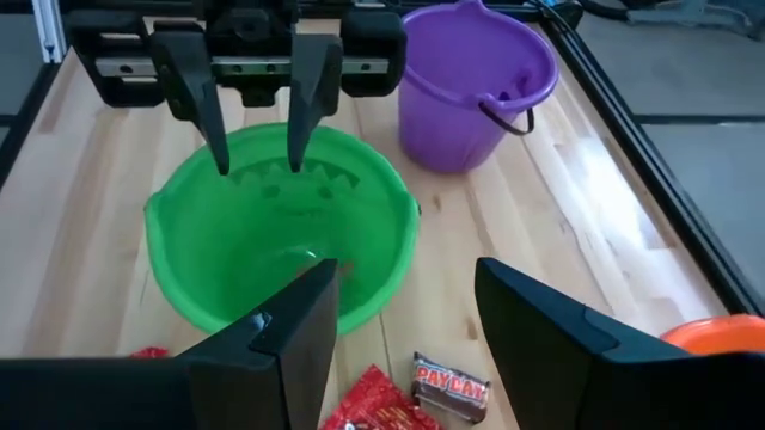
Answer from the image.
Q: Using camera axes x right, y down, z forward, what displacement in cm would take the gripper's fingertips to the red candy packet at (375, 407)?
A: (-1.5, 13.8, 20.1)
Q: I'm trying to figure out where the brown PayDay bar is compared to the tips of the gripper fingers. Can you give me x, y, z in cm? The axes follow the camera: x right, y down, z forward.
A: (4.0, 12.0, 20.1)
